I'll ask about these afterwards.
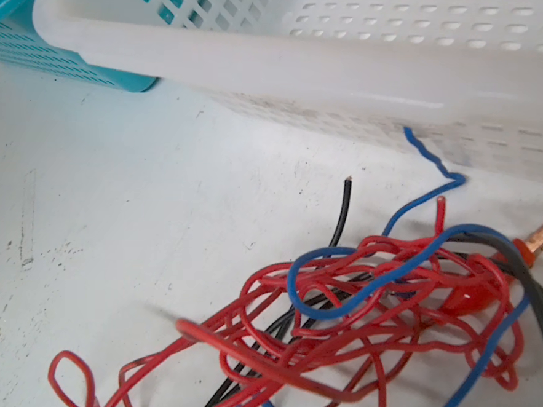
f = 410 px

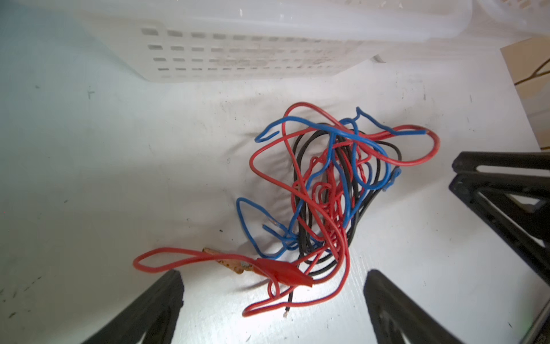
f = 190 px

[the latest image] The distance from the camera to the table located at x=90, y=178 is 13.2 centimetres.
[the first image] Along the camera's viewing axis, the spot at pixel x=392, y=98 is 8.8 centimetres out.
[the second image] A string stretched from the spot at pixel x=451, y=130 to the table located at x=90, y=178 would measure 42.1 centimetres.
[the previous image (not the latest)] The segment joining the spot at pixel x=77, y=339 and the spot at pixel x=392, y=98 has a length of 24.1 centimetres.
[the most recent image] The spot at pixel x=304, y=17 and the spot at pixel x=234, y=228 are 13.8 centimetres apart.
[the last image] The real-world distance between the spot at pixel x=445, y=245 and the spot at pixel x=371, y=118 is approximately 17.6 centimetres.
